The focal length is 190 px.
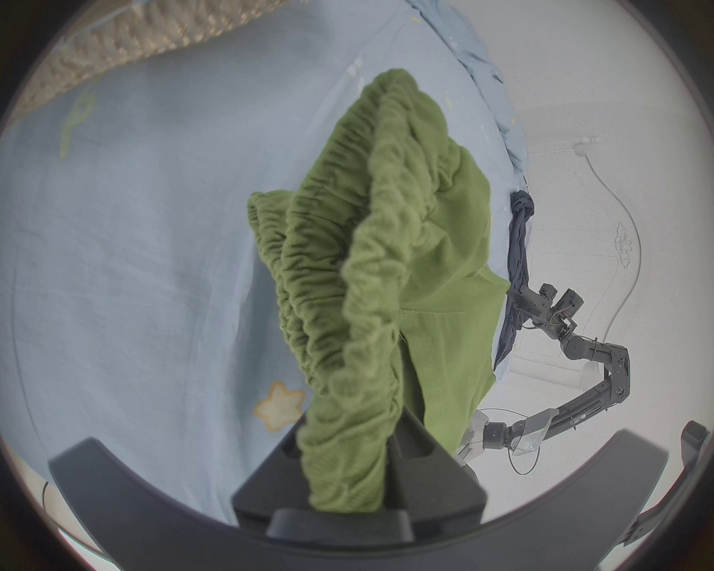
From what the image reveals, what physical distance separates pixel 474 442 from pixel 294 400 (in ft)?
1.903

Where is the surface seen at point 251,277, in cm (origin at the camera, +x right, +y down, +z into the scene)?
(-5.3, -0.5, 9.1)

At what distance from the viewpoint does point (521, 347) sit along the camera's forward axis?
0.727 m

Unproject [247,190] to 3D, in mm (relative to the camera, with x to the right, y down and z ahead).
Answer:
(-55, -49, 84)

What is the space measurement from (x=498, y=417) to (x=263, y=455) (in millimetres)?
1038

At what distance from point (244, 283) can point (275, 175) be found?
0.196 feet

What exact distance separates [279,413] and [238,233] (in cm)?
11.1

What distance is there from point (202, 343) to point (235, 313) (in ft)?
0.076

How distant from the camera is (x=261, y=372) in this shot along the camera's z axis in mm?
98

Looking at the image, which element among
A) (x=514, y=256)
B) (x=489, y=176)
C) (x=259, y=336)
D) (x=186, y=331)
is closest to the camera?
(x=186, y=331)

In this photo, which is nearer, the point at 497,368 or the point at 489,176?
the point at 489,176

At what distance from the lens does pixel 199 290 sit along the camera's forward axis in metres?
0.076

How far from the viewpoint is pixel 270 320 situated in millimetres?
100

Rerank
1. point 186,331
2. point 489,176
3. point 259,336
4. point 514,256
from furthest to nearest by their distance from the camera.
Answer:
point 514,256
point 489,176
point 259,336
point 186,331

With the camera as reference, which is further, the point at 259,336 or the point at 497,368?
the point at 497,368

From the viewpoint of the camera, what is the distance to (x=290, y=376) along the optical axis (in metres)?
0.110

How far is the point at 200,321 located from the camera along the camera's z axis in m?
0.077

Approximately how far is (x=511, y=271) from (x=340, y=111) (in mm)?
652

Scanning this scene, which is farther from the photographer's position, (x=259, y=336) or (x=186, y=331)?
(x=259, y=336)

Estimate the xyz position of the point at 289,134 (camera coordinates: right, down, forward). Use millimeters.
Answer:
(-39, -87, 90)

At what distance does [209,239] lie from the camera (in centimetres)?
7.6

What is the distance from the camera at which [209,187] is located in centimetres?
7.2

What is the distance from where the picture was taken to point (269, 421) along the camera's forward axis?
0.336 ft
